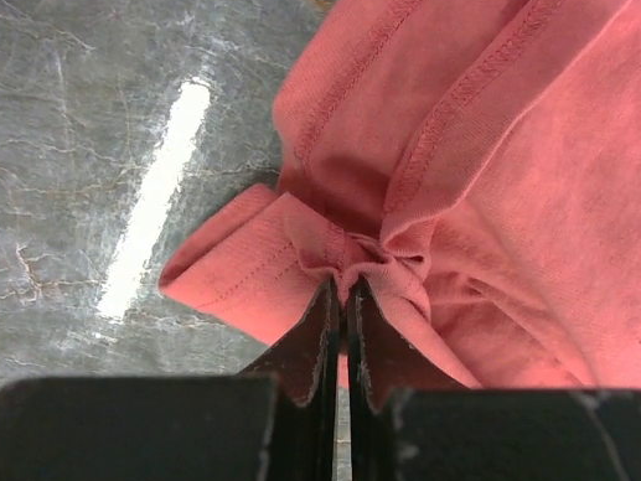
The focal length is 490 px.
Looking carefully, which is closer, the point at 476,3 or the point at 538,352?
the point at 476,3

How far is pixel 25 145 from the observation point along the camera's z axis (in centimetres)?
16.3

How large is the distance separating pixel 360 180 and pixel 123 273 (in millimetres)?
92

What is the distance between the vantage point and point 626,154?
6.19 inches

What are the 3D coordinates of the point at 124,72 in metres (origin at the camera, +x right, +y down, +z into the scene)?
(-0.063, -0.054, 0.158)

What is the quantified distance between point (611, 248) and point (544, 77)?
67 millimetres

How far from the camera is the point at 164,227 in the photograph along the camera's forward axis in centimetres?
17.5

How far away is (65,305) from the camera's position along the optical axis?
18.2 cm

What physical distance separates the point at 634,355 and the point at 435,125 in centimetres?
11.4

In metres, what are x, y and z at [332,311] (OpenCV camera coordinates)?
(0.003, 0.017, 0.115)

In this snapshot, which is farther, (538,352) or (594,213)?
(538,352)

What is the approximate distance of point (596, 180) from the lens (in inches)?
6.23

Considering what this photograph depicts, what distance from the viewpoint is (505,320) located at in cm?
18.3

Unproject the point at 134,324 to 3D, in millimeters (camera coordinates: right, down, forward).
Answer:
(-69, 31, 186)

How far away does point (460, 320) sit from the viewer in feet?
0.598

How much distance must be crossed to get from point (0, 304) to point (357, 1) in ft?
0.533

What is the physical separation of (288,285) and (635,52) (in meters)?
0.136

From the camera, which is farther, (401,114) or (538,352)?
(538,352)

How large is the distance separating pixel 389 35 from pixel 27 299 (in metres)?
0.157

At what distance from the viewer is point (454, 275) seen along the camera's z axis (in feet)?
0.577

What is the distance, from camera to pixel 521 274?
167 millimetres
